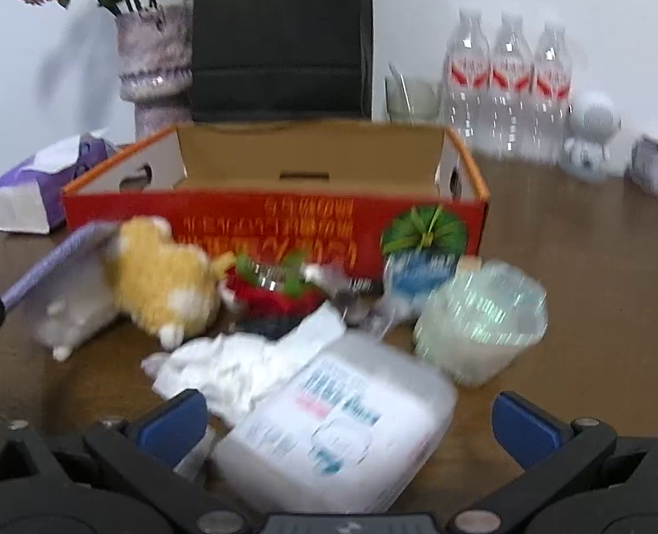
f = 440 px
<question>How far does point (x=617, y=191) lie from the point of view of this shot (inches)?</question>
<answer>Approx. 20.8 in.</answer>
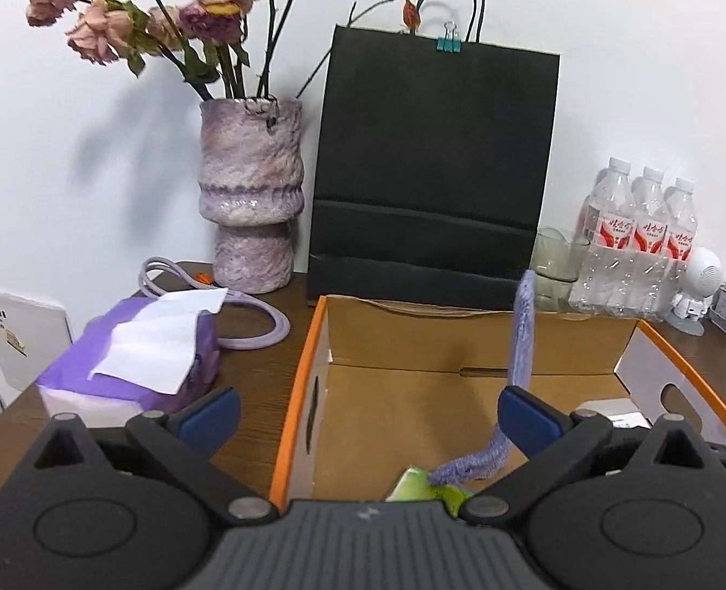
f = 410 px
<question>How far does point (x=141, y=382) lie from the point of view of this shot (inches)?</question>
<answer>Approx. 8.8 in.</answer>
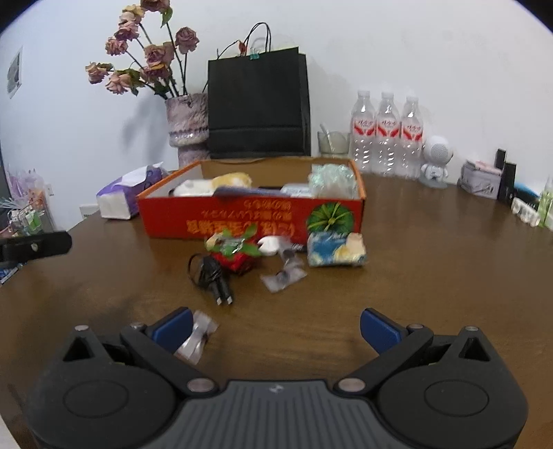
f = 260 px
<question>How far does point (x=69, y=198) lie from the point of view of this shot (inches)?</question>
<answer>Approx. 44.1 in.</answer>
